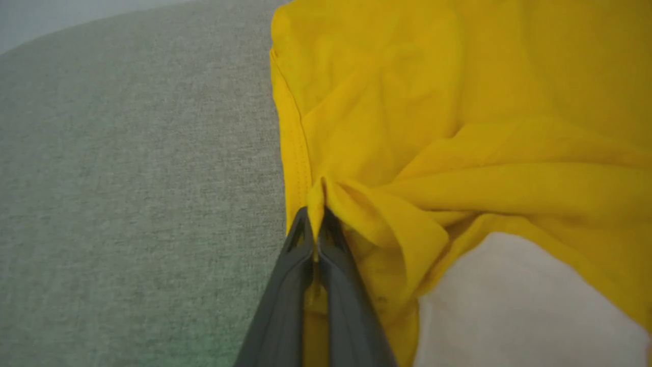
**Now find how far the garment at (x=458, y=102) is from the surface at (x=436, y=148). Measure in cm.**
2.8

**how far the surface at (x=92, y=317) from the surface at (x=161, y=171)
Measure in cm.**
6.2

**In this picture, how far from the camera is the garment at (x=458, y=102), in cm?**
11.4

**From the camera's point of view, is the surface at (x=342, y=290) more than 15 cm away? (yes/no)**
No.

